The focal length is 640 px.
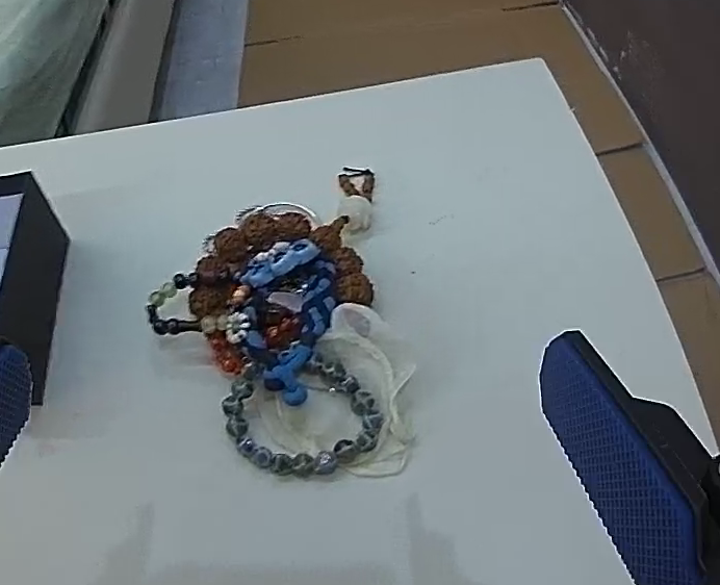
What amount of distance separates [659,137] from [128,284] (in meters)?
0.899

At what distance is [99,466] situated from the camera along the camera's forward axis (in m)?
0.285

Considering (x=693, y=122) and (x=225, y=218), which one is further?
(x=693, y=122)

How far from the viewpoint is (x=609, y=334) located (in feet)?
0.976

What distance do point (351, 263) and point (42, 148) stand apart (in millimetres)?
268

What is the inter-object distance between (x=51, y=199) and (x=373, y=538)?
30.2cm

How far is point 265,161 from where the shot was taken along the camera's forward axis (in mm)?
397

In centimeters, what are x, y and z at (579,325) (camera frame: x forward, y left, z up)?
(30.3, -10.7, -1.9)

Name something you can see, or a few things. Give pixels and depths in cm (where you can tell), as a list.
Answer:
- white table (490, 159): 37.5 cm
- grey bead bracelet (298, 429)

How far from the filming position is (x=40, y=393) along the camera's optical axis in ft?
1.003

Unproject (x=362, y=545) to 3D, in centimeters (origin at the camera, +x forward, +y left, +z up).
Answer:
(25.8, -0.3, -10.8)

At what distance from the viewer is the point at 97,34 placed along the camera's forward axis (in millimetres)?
831

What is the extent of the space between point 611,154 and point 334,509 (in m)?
0.882

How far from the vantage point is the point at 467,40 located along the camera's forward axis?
1.190 m

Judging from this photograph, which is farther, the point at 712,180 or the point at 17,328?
the point at 712,180

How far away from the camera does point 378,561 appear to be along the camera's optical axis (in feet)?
0.828

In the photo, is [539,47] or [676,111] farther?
[539,47]

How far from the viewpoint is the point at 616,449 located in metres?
0.088
